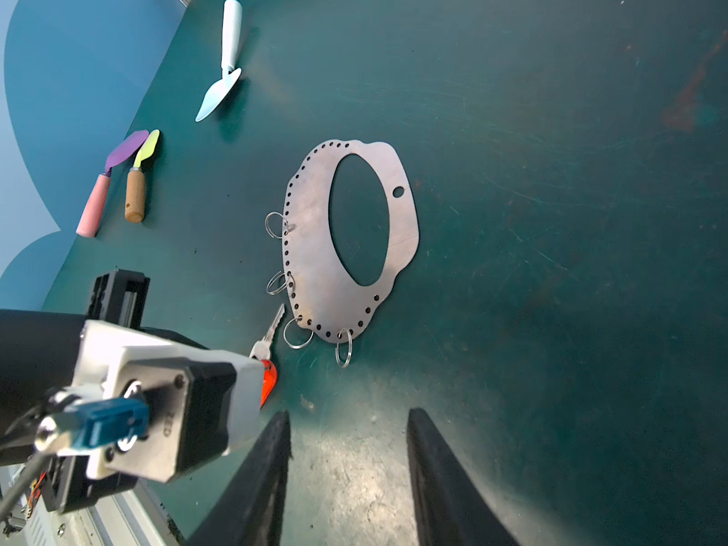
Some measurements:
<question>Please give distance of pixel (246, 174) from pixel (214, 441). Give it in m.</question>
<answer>approximately 0.280 m</answer>
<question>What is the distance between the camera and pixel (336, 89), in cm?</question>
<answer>approximately 29.2 cm</answer>
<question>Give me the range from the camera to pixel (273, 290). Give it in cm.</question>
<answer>approximately 25.9 cm</answer>
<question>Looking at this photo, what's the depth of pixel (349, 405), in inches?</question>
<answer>approximately 7.9 in</answer>
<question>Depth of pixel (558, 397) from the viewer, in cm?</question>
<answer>approximately 15.3 cm</answer>
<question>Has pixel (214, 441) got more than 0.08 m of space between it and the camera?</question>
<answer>yes</answer>
